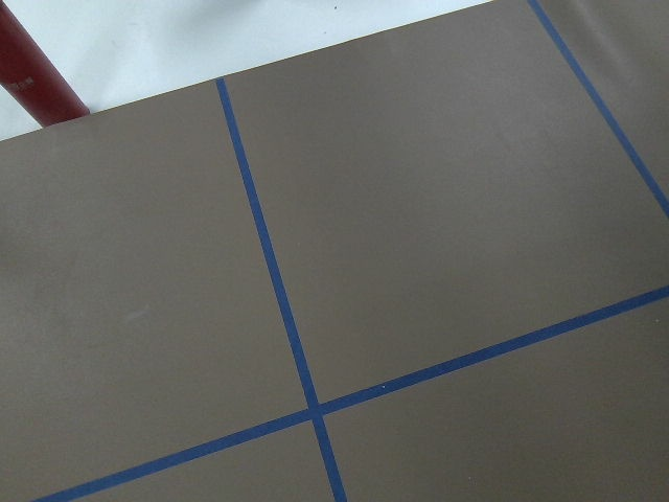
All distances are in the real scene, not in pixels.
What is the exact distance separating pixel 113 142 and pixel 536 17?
0.528 m

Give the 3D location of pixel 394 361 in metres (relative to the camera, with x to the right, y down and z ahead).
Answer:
(0.056, 0.101, 0.455)

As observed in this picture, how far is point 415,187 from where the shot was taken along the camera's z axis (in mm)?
518

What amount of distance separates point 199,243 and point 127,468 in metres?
0.220

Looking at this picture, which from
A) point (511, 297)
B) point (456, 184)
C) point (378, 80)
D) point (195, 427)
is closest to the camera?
point (195, 427)

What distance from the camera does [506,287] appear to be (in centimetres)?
47.5

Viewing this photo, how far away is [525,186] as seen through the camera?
512mm

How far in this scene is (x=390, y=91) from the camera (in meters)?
0.563

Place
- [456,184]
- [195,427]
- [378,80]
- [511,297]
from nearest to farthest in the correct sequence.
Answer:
[195,427] → [511,297] → [456,184] → [378,80]

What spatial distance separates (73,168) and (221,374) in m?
0.294

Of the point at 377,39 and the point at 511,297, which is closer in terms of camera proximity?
the point at 511,297

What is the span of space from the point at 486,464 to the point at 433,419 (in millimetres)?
57

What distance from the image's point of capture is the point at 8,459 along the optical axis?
0.438 metres

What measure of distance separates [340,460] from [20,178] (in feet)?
1.516

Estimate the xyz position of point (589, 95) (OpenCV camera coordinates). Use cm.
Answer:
(28.8, -17.8, 54.9)

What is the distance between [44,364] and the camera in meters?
0.468

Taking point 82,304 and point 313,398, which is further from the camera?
point 82,304

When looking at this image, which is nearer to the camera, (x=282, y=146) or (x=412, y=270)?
(x=412, y=270)

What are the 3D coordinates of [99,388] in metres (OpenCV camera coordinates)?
(-0.222, 0.128, 0.458)

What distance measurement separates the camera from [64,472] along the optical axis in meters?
0.433

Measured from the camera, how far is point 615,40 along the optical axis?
0.574 metres

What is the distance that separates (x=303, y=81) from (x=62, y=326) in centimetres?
37.4

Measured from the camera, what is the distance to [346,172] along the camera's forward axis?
0.528 m
